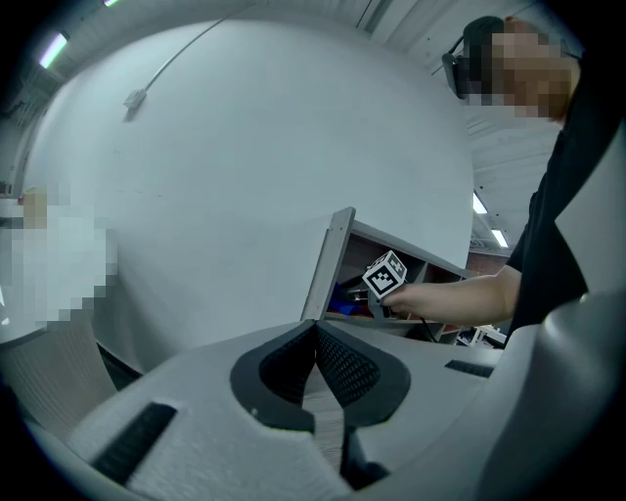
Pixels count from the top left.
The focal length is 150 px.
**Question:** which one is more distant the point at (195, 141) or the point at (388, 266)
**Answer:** I think the point at (195, 141).

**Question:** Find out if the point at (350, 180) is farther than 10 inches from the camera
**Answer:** yes

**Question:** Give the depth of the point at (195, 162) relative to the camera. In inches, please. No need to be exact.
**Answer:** Close to 14 inches.

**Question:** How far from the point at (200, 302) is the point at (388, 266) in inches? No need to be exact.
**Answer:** roughly 22 inches

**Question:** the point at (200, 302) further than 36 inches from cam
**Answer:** no

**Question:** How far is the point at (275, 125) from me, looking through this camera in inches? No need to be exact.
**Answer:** About 16 inches.

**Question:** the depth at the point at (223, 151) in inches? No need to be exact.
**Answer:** Somewhere near 15 inches.

